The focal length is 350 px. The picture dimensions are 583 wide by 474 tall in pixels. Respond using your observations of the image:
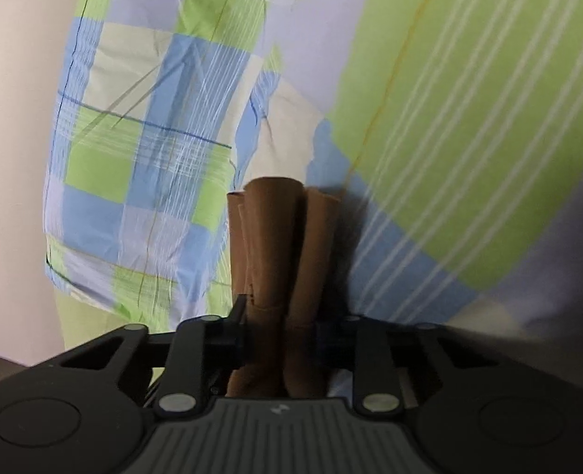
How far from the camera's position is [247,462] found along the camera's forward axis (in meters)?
0.04

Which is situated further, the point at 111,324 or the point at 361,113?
the point at 111,324

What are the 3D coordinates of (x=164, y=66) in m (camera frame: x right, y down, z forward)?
(-0.219, -0.295, 0.522)

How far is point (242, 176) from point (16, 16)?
3.202ft

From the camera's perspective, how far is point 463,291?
0.09 meters

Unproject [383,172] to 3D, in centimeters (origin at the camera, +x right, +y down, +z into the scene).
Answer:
(3.3, -2.3, 11.9)

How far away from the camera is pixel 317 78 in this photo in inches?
8.18

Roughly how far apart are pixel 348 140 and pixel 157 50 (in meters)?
0.52

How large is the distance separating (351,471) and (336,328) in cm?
5.9

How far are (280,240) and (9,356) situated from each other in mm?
1996

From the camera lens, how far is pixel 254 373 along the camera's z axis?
115 mm

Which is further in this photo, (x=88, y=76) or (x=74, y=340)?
(x=74, y=340)

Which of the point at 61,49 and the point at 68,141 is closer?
the point at 68,141

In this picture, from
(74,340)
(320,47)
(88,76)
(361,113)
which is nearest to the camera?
(361,113)

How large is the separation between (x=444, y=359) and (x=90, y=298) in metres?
0.88

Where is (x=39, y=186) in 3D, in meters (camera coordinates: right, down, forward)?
(-0.826, -0.159, 0.915)

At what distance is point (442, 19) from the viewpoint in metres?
0.09

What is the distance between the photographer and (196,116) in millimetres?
576

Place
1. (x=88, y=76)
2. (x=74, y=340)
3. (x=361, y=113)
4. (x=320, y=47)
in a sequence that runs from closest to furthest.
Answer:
(x=361, y=113)
(x=320, y=47)
(x=88, y=76)
(x=74, y=340)

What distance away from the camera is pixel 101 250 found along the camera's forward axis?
0.70m

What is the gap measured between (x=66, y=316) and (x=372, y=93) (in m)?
1.03

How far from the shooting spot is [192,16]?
0.48m

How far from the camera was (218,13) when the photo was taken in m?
0.49
